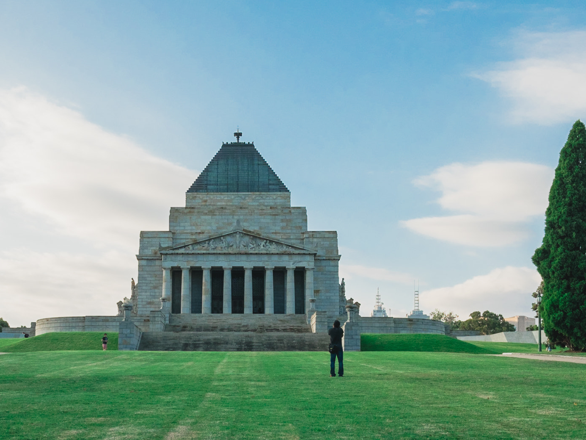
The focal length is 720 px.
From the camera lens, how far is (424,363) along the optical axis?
1106 inches

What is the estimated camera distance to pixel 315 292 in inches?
2962

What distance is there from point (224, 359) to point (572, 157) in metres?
28.3

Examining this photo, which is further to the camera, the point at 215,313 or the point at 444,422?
the point at 215,313

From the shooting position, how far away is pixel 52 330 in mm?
67561

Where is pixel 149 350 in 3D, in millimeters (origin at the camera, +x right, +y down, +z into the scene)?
(-9479, 8555, 46818)

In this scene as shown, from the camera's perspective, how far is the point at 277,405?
13.9 m

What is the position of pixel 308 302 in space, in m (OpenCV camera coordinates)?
(1.42, 7.95, 69.42)

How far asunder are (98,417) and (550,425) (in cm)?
735

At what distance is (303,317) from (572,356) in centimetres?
2985

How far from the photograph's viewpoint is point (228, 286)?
72866 millimetres

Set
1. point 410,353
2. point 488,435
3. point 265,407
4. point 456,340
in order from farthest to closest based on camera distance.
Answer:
point 456,340 > point 410,353 > point 265,407 > point 488,435

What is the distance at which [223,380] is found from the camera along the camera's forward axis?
63.9ft

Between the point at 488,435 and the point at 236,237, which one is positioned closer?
the point at 488,435

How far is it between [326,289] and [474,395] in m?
59.8

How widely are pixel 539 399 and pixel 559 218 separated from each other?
3417cm

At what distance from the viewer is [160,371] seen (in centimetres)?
2280

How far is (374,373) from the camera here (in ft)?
73.6

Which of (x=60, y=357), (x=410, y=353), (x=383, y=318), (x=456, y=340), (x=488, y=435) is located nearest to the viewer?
(x=488, y=435)

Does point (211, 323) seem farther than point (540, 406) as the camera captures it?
Yes

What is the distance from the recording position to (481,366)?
26.3m

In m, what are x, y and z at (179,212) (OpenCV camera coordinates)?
(-12.61, -0.83, 78.53)

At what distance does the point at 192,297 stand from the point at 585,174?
144 ft
